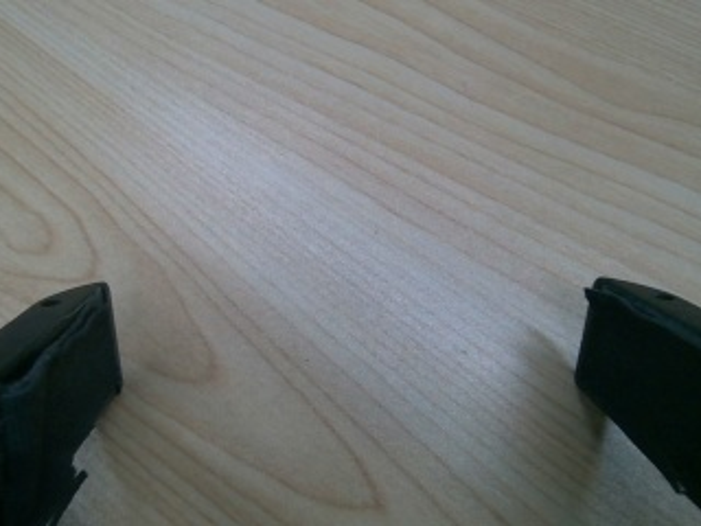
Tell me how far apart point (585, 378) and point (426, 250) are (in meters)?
0.04

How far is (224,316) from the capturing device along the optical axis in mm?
102

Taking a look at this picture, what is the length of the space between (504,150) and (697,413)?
0.259ft

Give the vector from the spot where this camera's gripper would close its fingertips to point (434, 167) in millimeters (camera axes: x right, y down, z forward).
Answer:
(23, -31, 12)

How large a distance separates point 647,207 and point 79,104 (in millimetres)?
151

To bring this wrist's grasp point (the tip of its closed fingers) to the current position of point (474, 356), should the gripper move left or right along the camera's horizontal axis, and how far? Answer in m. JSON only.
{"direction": "right", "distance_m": 0.028}

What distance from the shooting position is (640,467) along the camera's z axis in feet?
0.32

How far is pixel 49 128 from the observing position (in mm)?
121

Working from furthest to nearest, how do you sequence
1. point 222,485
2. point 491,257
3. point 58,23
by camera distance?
point 58,23 > point 491,257 > point 222,485

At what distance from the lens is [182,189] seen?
115 mm

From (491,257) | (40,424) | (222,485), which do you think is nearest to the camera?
(40,424)

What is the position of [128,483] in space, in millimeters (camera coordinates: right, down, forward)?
(-42, 42, 87)

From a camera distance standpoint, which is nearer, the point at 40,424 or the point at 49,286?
the point at 40,424

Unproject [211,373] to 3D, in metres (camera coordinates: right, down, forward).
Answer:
(-0.029, 0.023, 0.097)

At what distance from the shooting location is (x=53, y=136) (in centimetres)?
11.9

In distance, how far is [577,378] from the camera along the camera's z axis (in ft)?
0.33

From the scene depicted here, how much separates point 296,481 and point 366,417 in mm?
18

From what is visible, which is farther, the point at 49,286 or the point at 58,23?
the point at 58,23

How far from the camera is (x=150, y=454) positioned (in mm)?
89

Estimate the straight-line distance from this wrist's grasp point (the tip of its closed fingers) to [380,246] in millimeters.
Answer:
13

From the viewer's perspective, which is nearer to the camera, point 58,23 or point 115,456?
point 115,456

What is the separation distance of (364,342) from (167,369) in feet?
0.14

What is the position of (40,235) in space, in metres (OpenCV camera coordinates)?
(-0.074, -0.007, 0.107)

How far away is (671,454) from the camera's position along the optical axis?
7.2cm

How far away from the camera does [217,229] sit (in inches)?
4.39

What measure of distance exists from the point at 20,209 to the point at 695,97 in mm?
183

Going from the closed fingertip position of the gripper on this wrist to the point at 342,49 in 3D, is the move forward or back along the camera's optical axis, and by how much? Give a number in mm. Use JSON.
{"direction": "forward", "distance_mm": 29}
